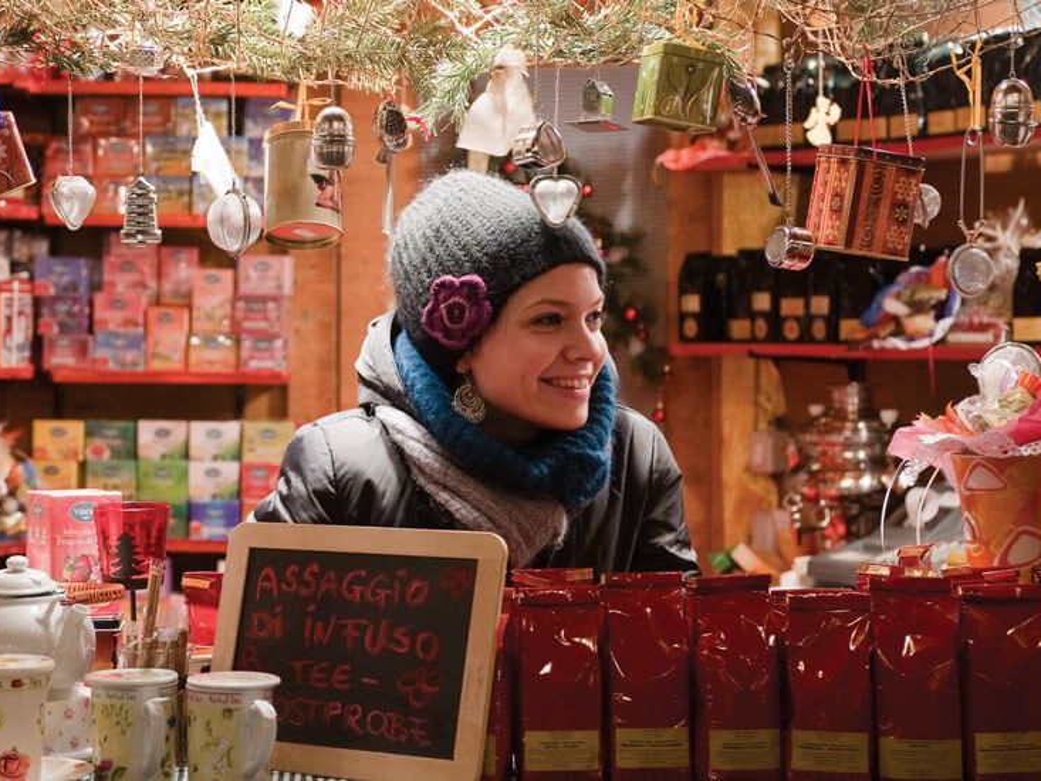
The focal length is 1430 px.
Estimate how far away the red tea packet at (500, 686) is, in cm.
136.9
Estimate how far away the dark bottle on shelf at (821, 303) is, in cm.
430.1
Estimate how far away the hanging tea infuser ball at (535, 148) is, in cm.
145.0
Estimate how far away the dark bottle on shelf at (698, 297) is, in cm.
449.6
